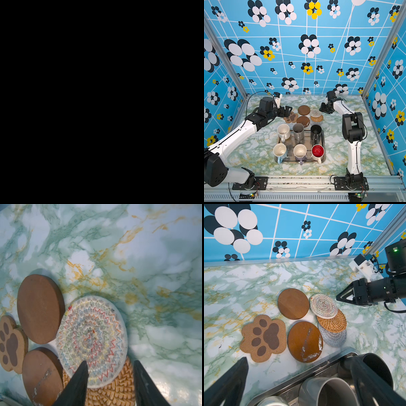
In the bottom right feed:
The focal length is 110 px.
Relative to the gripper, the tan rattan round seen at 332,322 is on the right.
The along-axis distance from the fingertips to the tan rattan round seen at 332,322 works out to 0.246 metres.
